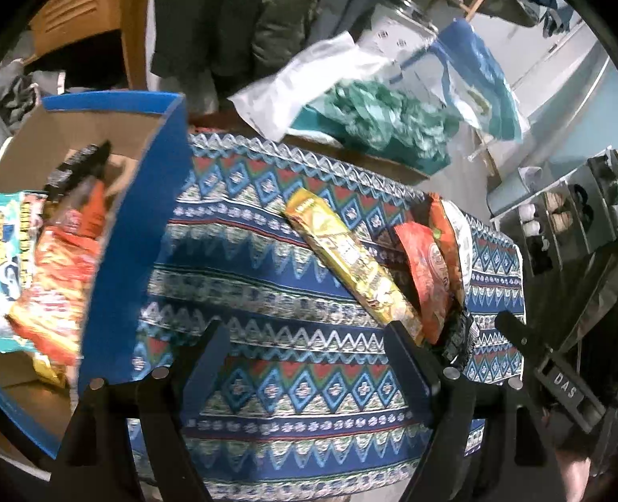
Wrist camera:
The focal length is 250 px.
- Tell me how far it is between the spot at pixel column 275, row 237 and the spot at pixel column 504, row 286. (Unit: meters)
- That's roughly 0.43 m.
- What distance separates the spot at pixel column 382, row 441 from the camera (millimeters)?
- 212 mm, roughly.
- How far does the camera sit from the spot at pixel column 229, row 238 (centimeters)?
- About 22 cm.
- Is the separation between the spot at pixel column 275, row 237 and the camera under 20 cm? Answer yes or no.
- no
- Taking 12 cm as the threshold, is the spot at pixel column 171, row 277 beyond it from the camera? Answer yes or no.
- yes
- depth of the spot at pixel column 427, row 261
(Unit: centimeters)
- 28 cm.
